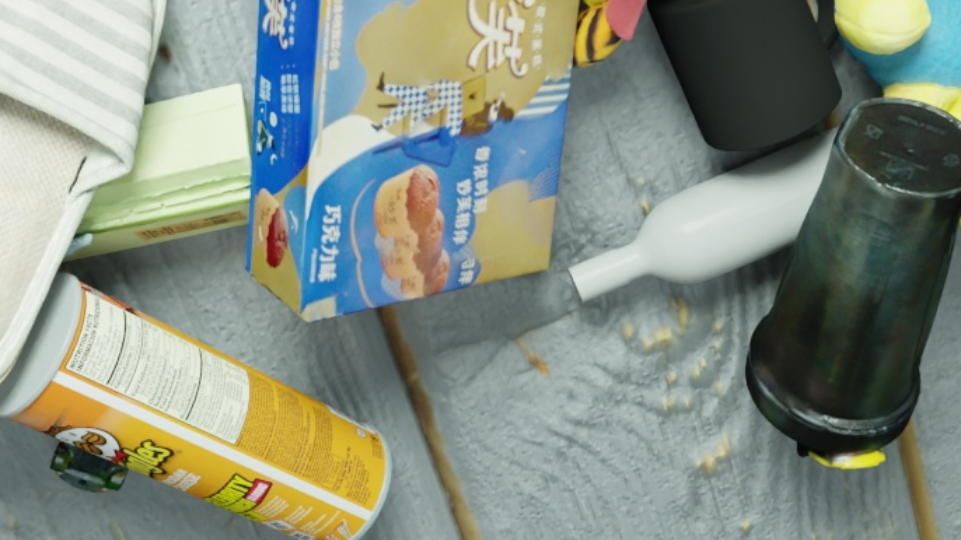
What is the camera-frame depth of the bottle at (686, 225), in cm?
73.4
